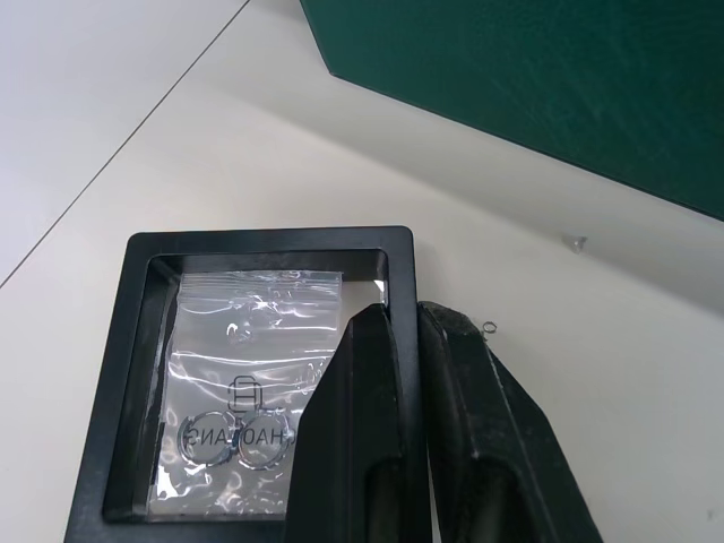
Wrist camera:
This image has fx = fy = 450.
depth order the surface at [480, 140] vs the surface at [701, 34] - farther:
surface at [480, 140]
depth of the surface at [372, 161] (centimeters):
14
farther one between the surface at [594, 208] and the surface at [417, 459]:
surface at [594, 208]
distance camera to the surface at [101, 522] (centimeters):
8
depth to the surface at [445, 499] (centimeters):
7
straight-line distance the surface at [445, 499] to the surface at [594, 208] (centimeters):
8
